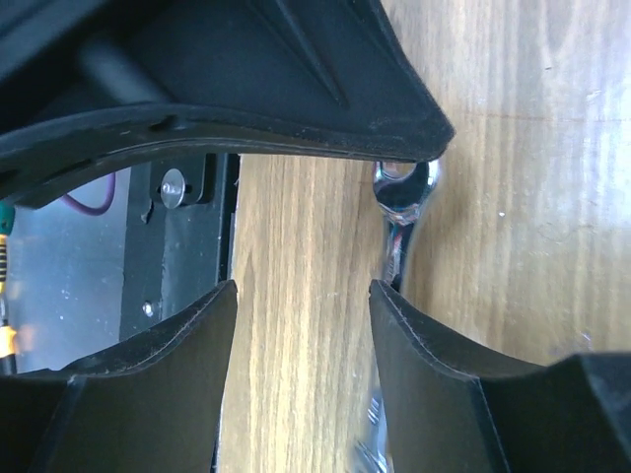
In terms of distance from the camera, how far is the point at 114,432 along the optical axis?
6.0cm

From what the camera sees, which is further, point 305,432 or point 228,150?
point 305,432

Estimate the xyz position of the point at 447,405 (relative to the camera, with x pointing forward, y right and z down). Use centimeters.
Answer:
(6.0, 2.0, 2.6)

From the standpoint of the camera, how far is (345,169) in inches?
8.09

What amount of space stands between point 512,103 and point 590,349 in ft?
0.324

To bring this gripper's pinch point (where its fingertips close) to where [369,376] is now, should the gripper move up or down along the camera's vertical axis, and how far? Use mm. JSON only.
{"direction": "down", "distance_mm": 49}

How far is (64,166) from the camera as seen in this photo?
0.084 metres

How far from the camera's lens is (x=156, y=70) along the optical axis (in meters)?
0.085

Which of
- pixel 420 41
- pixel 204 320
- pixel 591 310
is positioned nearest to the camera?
pixel 204 320

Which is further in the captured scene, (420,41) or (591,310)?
(420,41)

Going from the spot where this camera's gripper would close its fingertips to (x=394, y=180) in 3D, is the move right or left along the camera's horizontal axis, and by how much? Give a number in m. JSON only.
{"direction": "right", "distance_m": 0.033}

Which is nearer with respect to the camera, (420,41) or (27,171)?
(27,171)

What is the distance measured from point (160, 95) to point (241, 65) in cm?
2.3

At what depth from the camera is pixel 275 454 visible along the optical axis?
0.746 feet

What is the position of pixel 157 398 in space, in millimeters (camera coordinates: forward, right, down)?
(75, -32, 31)

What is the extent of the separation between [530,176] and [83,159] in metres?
0.152

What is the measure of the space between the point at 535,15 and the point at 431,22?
0.045 metres

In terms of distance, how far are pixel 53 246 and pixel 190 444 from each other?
0.438 m

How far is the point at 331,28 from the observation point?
0.101m

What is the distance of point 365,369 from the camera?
0.633ft

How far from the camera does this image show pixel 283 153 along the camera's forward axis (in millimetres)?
113

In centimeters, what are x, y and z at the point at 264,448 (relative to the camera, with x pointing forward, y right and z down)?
(23.2, -3.2, 12.7)

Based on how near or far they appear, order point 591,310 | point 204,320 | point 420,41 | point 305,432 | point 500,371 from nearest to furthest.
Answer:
point 500,371
point 204,320
point 591,310
point 420,41
point 305,432

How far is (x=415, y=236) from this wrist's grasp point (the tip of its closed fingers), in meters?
0.063

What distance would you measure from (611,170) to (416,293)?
0.088 meters

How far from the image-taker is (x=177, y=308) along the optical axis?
29.2 centimetres

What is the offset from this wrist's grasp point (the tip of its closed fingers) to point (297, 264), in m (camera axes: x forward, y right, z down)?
(0.074, -0.006, -0.005)
